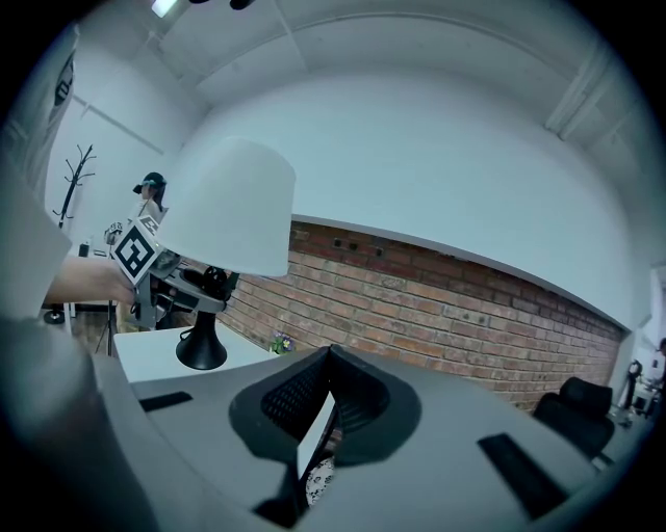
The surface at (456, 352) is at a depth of 52.4 cm.
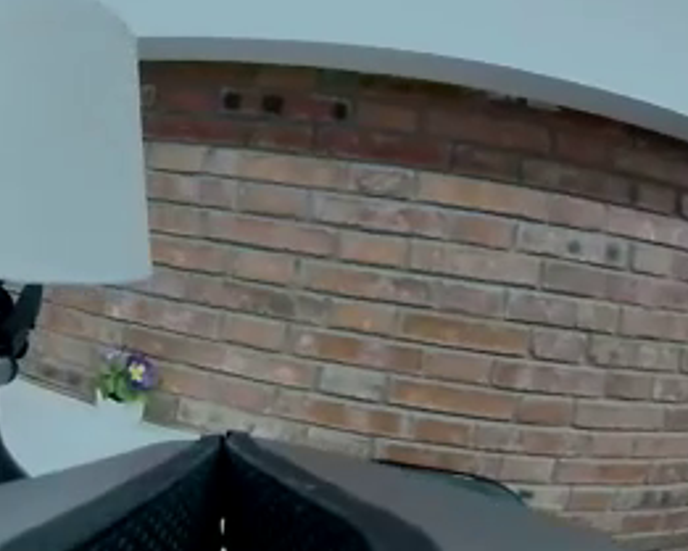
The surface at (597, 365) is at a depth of 72.0 cm.
